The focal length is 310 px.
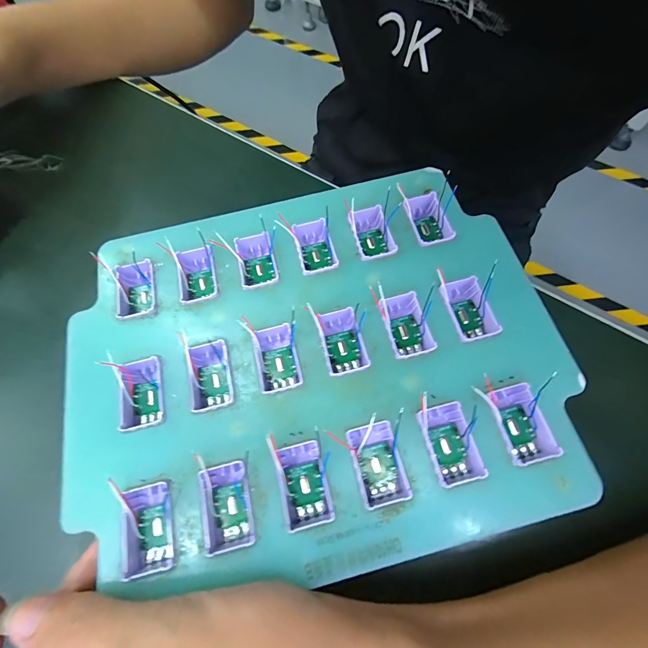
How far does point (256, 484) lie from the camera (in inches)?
5.07

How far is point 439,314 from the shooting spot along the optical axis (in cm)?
15.2

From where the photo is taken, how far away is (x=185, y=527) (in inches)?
4.90

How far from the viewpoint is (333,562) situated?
0.118 meters

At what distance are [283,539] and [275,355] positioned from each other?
0.252 ft

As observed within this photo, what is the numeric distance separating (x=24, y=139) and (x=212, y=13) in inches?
8.21

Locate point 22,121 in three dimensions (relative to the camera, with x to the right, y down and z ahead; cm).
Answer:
(-23.9, -16.1, 24.7)

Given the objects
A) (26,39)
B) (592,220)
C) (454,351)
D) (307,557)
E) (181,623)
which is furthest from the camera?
(592,220)

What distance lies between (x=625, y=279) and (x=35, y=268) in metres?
2.037

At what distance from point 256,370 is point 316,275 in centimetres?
5.7

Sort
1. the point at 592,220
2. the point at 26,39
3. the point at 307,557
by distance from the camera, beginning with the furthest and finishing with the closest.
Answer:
the point at 592,220 → the point at 26,39 → the point at 307,557

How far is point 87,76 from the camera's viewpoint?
250 mm

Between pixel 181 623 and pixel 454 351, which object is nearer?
pixel 181 623

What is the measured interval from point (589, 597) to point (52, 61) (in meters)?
0.410

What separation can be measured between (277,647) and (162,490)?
6.9 cm

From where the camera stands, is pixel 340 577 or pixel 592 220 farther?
pixel 592 220

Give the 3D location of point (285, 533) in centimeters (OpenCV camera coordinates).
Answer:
(-1.5, 8.2, 12.2)

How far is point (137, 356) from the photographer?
15.0 centimetres

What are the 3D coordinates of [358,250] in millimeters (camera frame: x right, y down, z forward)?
(19, -39, 167)

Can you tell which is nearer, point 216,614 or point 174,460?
point 216,614

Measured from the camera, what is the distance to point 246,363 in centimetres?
14.7

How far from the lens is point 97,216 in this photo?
0.238 metres

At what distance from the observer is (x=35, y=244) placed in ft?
0.725
